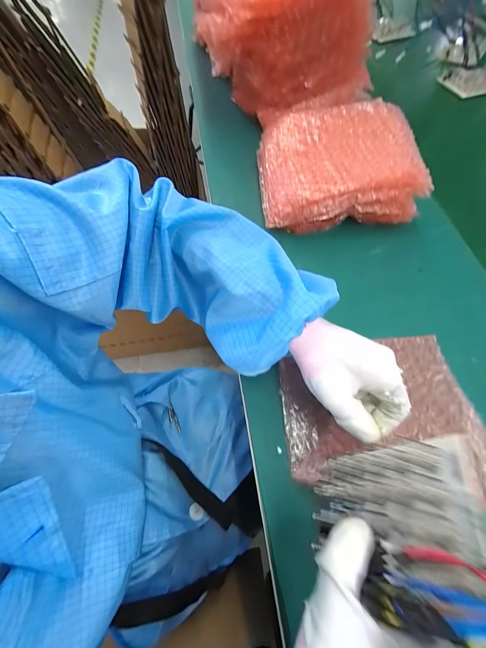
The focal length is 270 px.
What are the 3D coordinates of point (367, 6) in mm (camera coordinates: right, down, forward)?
(185, -470, 402)

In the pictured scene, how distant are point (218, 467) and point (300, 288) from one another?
12.61 inches

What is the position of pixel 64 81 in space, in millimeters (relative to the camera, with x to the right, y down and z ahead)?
(-428, -582, 652)

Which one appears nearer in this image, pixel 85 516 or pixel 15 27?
pixel 85 516

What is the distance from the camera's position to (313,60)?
1.438 feet

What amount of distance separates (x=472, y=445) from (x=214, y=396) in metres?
0.327

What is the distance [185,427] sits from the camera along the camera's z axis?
0.422m

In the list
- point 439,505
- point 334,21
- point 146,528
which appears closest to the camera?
point 439,505

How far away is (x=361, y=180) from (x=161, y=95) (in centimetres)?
64.4

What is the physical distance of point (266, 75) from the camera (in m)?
0.446

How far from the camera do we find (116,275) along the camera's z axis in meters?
0.225

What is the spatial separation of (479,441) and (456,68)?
85.6 centimetres

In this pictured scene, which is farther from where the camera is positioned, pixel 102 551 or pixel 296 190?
pixel 296 190

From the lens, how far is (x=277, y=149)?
398 millimetres

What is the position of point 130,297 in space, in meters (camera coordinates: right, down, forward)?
(-0.107, -0.025, 0.258)

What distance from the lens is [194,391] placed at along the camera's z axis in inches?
17.59

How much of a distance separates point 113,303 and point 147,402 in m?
0.219

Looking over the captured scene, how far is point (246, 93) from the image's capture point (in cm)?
51.1

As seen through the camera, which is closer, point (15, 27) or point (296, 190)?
point (296, 190)

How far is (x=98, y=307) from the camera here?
221mm

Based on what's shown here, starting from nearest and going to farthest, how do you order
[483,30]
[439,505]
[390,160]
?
[439,505] → [390,160] → [483,30]

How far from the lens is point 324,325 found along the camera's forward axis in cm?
22.6

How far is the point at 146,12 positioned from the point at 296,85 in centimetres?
40.5
